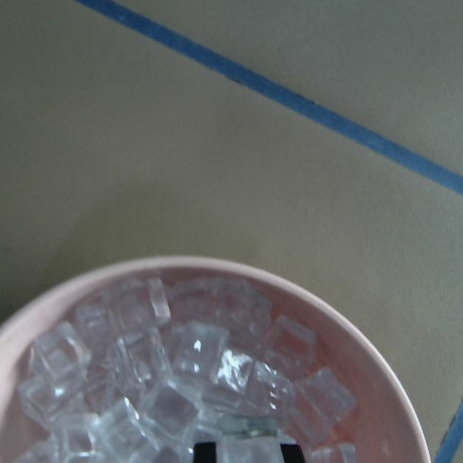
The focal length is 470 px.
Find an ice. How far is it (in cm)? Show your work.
Location: (290, 346)
Edges: (268, 335), (314, 361)
Apparent size = √((314 - 268)² + (361 - 335)²) = 53 px
Physical size ≈ 2.8 cm
Distance = focal length · physical size / apparent size = 470 · 2.8 / 53 = 24.8 cm
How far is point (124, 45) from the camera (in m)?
0.280
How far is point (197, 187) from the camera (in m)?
0.281
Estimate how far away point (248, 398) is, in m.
0.227
